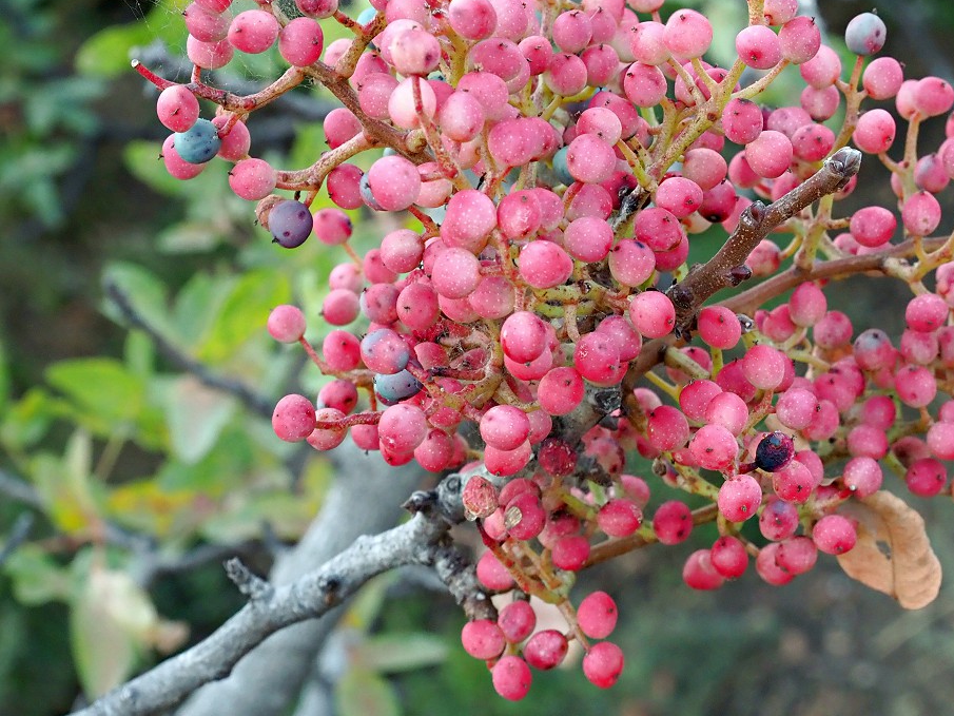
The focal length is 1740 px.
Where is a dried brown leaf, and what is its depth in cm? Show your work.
Location: (892, 550)
Edges: (860, 499), (925, 605)
Apparent span = √((925 - 860)² + (605 - 499)²) = 124 px
Physical span ≈ 1.7 cm
Distance from the camera = focal length × physical span / apparent span = 1740 × 1.7 / 124 = 23.9 cm
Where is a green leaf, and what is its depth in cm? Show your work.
Location: (99, 640)
Edges: (91, 571), (105, 691)
Apparent span = √((105 - 91)² + (691 - 571)²) = 121 px
Physical span ≈ 2.9 cm
Distance from the camera = focal length × physical span / apparent span = 1740 × 2.9 / 121 = 41.7 cm
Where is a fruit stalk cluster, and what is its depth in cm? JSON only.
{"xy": [606, 219], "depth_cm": 22.2}
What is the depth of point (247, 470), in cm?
46.8
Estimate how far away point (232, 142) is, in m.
0.22
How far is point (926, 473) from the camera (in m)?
0.24
